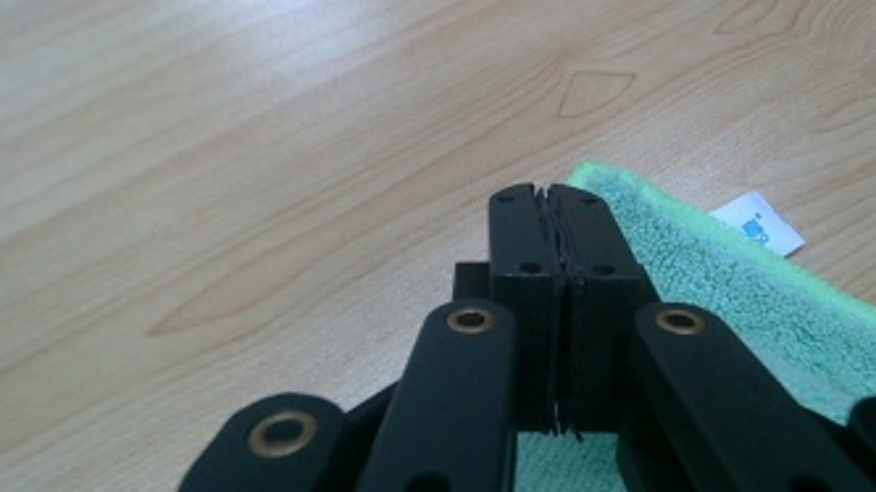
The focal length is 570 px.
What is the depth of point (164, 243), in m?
0.151
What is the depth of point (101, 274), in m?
0.146
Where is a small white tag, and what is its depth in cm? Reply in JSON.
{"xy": [748, 211], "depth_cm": 16.2}
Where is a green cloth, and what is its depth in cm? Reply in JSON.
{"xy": [843, 353], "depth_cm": 13.6}
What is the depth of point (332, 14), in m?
0.192
